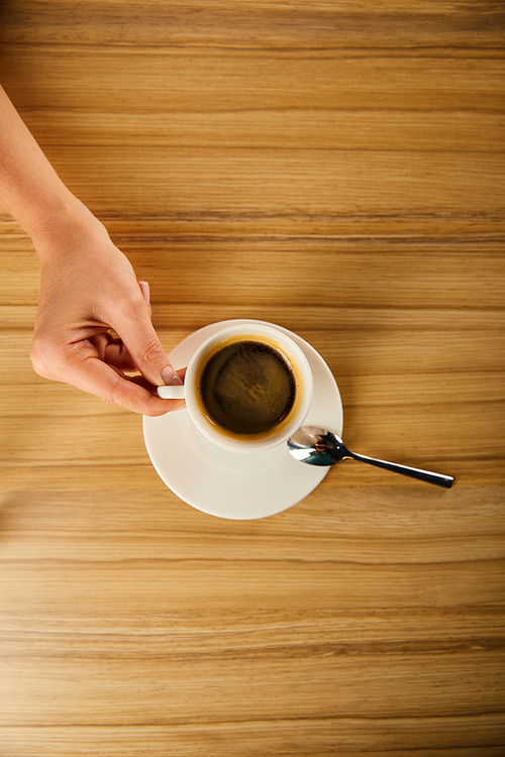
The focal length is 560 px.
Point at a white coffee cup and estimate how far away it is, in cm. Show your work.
Pixel: (255, 394)
Edge pixels: (160, 396), (309, 371)
Apparent size = √((309 - 160)² + (396 - 371)²) = 151 px
Actual size ≈ 11.1 cm
Depth = focal length · actual size / apparent size = 560 · 11.1 / 151 = 41.2 cm
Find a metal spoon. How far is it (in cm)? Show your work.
Pixel: (336, 452)
Edge pixels: (288, 440), (451, 482)
Apparent size = √((451 - 288)² + (482 - 440)²) = 168 px
Actual size ≈ 12.5 cm
Depth = focal length · actual size / apparent size = 560 · 12.5 / 168 = 41.7 cm
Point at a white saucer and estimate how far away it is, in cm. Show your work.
Pixel: (238, 470)
Edge pixels: (160, 474), (341, 416)
Apparent size = √((341 - 160)² + (474 - 416)²) = 190 px
Actual size ≈ 14.1 cm
Depth = focal length · actual size / apparent size = 560 · 14.1 / 190 = 41.6 cm
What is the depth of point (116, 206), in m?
0.435
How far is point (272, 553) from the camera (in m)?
0.427
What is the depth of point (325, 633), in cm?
42.6
